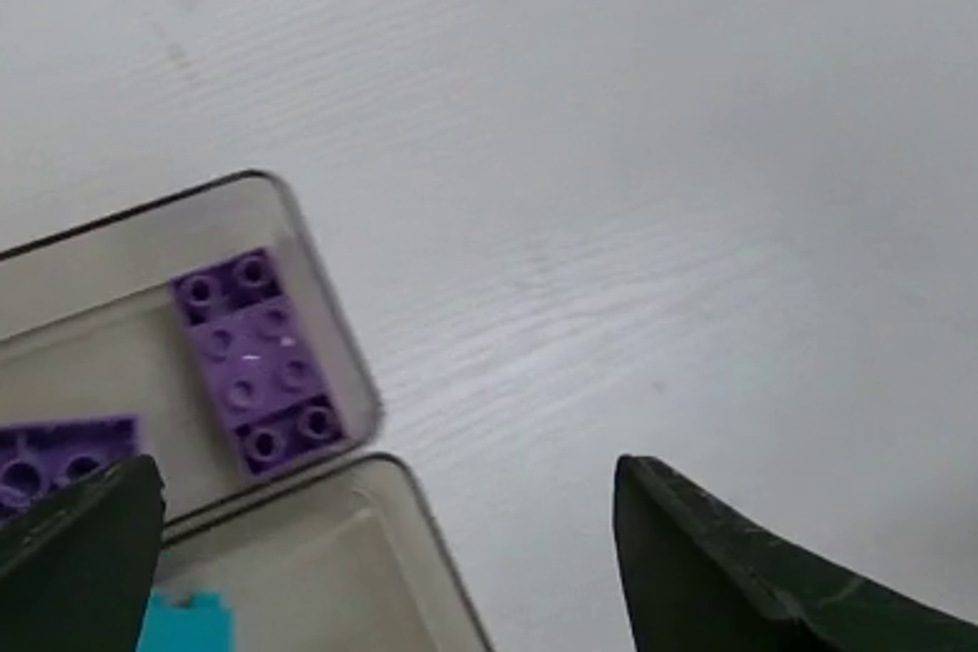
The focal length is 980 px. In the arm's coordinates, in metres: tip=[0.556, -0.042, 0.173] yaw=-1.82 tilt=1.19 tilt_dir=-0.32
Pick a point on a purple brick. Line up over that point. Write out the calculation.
Purple brick: pixel (252, 354)
Where the gripper would land: (313, 568)
Error right in the image ≈ -0.021 m
Error up in the image ≈ 0.058 m
Image right, in the arm's axes = (cos(yaw), sin(yaw)) = (cos(-1.82), sin(-1.82)) = (-0.247, -0.969)
Image up, in the arm's axes = (-sin(yaw), cos(yaw)) = (0.969, -0.247)
Move = error right · image right + error up · image up = -0.021 · (-0.247, -0.969) + 0.058 · (0.969, -0.247) = (0.061, 0.006) m
Goal = tip + move = (0.556, -0.042) + (0.061, 0.006) = (0.617, -0.036) m
Length of the move = √(0.061² + 0.006²) = 0.061 m
Lined up already (within 0.02 m)? 0.061 ≥ 0.02, so no
